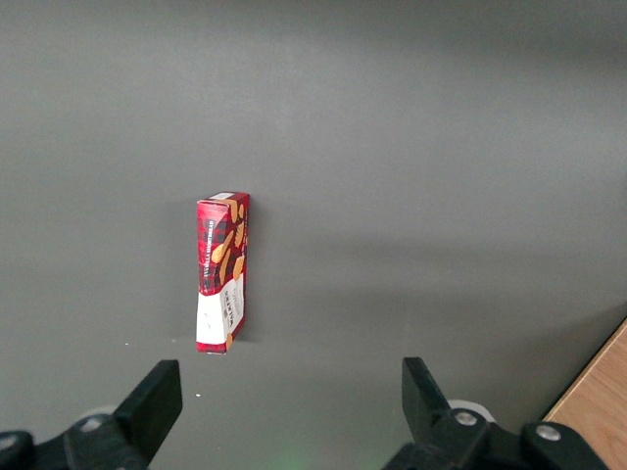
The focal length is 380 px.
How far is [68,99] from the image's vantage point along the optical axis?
19.90 inches

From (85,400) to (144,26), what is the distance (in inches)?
22.99

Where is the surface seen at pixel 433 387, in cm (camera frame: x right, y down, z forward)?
(3.6, 4.5, 11.6)

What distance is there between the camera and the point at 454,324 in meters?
0.584

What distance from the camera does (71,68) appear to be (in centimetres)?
49.6

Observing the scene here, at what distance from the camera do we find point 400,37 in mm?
482

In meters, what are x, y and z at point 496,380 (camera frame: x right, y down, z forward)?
(0.291, 0.227, 0.612)

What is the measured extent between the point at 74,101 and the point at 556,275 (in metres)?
0.725

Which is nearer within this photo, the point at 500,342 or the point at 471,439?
the point at 471,439

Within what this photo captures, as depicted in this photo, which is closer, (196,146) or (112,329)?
(196,146)

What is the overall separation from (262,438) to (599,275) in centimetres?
59.2

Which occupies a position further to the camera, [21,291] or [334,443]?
[334,443]

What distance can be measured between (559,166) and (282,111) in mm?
390

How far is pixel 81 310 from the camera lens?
1.901 feet

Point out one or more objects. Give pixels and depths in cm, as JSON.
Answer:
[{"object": "red snack box", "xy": [222, 271], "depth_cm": 47.1}]

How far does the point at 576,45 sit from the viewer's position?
1.587 ft

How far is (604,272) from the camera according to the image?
0.561 meters

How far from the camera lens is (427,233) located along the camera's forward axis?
0.547 m
